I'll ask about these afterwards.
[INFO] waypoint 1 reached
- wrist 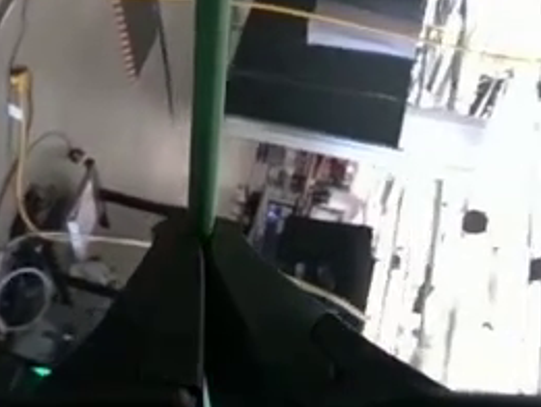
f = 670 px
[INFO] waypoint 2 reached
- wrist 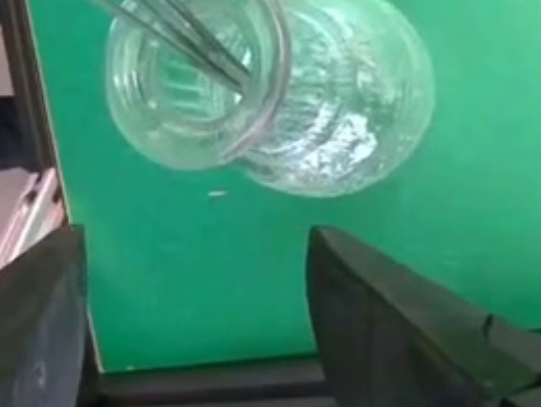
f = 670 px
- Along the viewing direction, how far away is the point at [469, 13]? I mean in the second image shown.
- It's roughly 26 centimetres from the lens.
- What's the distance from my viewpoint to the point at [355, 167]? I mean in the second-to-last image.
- Around 504 centimetres.
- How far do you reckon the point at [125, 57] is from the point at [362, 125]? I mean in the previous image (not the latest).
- The distance is about 189 centimetres.
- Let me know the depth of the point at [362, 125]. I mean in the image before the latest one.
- Roughly 493 centimetres from the viewpoint.
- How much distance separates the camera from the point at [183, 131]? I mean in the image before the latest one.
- I'd say 539 centimetres.
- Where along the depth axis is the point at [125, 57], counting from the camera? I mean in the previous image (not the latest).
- I'd say 375 centimetres.
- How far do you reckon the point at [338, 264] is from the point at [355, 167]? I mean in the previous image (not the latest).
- Close to 159 centimetres.
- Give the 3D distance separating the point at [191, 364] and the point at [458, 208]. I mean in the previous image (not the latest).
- It comes to 511 centimetres.
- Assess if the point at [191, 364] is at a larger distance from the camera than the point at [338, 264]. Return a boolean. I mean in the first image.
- false
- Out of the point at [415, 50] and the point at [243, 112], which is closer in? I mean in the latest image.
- The point at [243, 112] is in front.
